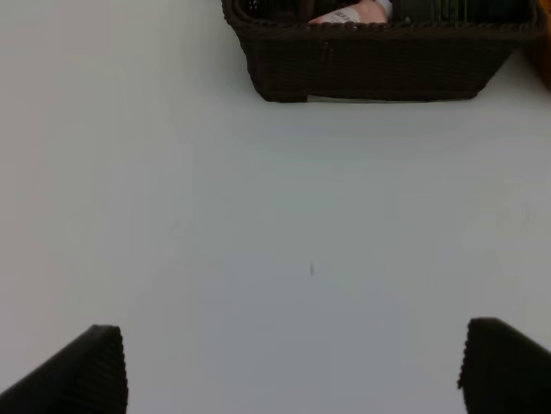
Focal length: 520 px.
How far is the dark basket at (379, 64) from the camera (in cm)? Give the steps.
Actual size ≈ 24.3 cm
Opposite edges: (243, 50), (513, 50)
Apparent size = 513 - 243 = 270 px
Depth = focal length · actual size / apparent size = 520 · 24.3 / 270 = 46.8 cm
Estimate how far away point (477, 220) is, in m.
0.46
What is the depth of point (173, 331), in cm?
38.3
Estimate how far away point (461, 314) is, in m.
0.40
